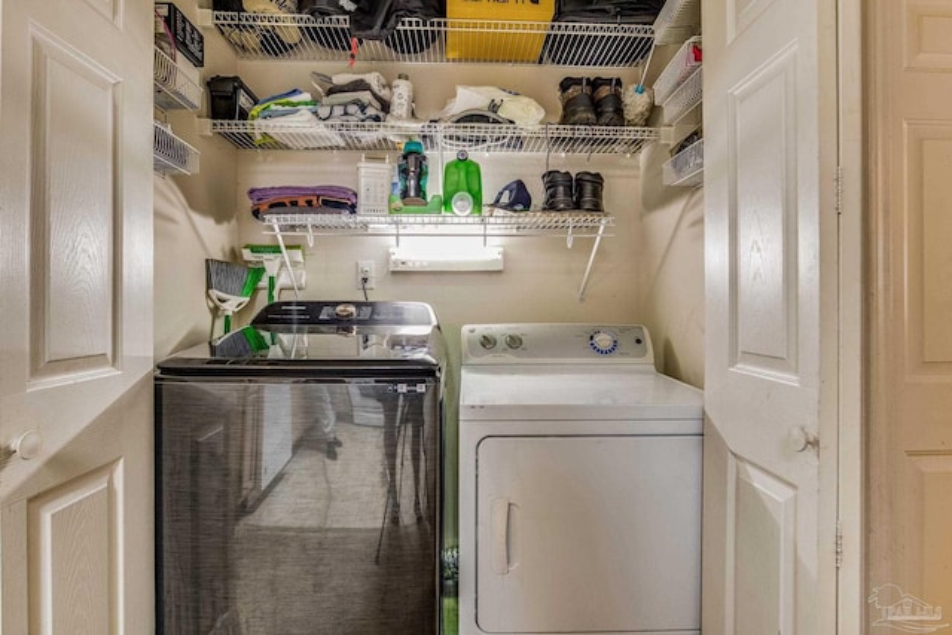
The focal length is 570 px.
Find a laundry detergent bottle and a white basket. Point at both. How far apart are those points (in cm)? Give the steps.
Laundry detergent bottle: at (463, 186), depth ≈ 198.8 cm
White basket: at (677, 70), depth ≈ 162.0 cm
Gap across the image ≈ 66.7 cm
Depth gap = 198.8 - 162.0 = 36.8 cm
Straight-line distance = √(gap across the image² + depth gap²) = √(66.7² + 36.8²) = 76.2 cm
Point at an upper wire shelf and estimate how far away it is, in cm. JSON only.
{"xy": [436, 137], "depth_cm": 197.1}
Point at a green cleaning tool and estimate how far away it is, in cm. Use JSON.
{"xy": [231, 286], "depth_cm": 198.8}
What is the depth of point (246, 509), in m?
1.386
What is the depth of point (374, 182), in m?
1.960
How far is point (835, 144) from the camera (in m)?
1.055
